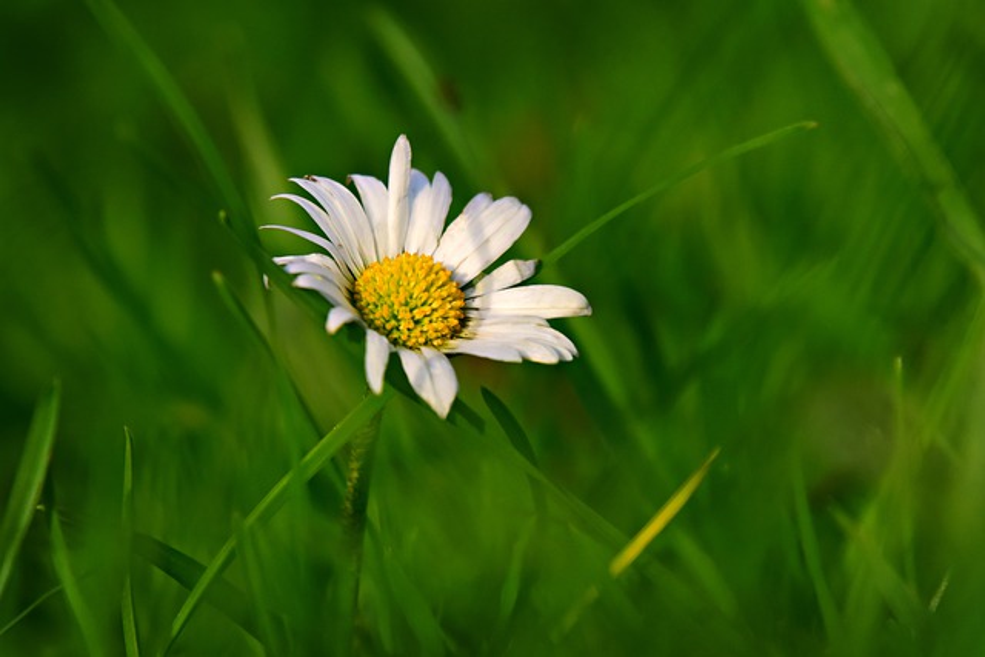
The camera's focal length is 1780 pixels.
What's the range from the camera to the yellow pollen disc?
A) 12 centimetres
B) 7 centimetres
A)
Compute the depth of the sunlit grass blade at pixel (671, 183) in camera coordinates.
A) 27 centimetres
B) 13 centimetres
B)
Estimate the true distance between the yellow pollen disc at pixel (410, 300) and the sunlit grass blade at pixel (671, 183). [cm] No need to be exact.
2 centimetres
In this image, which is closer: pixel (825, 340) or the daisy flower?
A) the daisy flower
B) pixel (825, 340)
A)
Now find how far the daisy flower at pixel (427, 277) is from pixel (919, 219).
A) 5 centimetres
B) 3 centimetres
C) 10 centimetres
A)
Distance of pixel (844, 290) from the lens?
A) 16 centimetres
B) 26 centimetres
A)
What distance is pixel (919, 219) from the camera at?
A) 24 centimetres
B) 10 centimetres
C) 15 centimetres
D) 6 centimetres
C)
